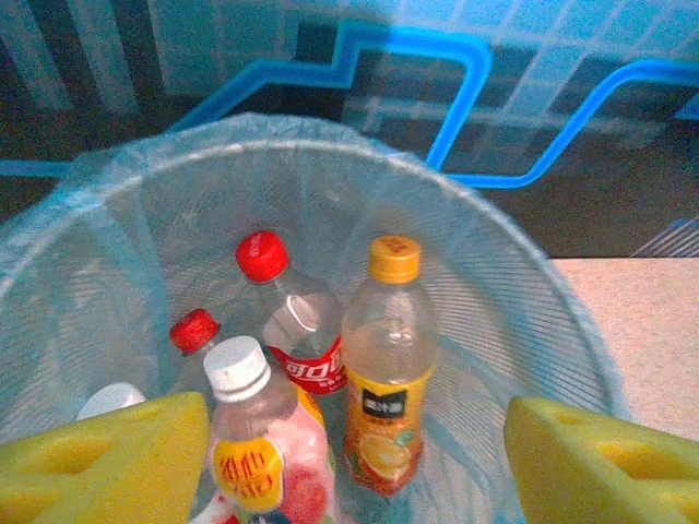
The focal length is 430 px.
Input: To shift a digital zoom from framing the orange-capped bottle seen at (390, 360) to framing the white-capped pink-label bottle seen at (257, 437), which horizontal direction must the view pan in the image, left or right?
Output: left
Input: With y measured upward from the image's bottom edge, which of the white-capped pink-label bottle seen at (257, 437) or the red-capped bottle seen at (286, 317) comes first when sorting by y descending?
Output: the red-capped bottle
Input: Which object has less sideways clearance from the picture's right border, the white-capped pink-label bottle seen at (257, 437) or the orange-capped bottle seen at (390, 360)?
Output: the orange-capped bottle
Input: Would shifting the gripper to the left, as the camera sees it, shrink its sideways misalignment with the red-capped bottle seen at (286, 317)?
Output: yes
